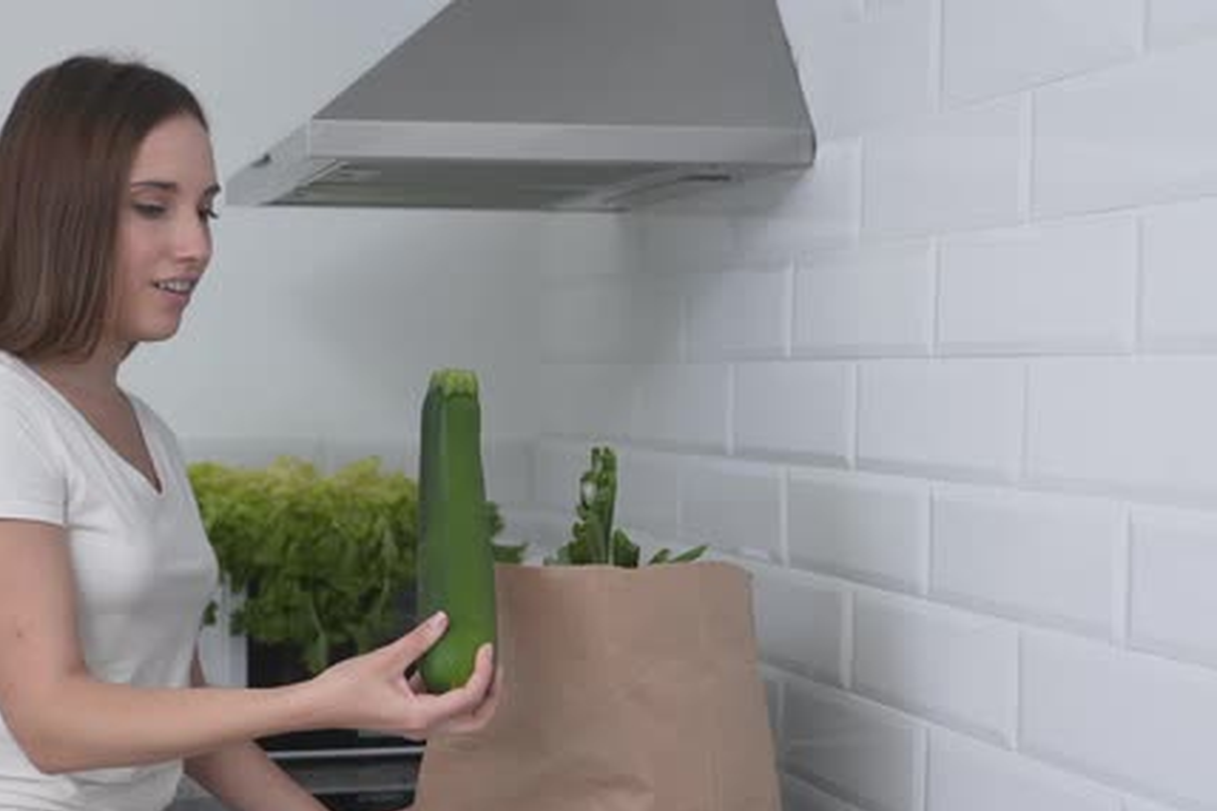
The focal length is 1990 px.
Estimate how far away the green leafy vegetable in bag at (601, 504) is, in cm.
144.5
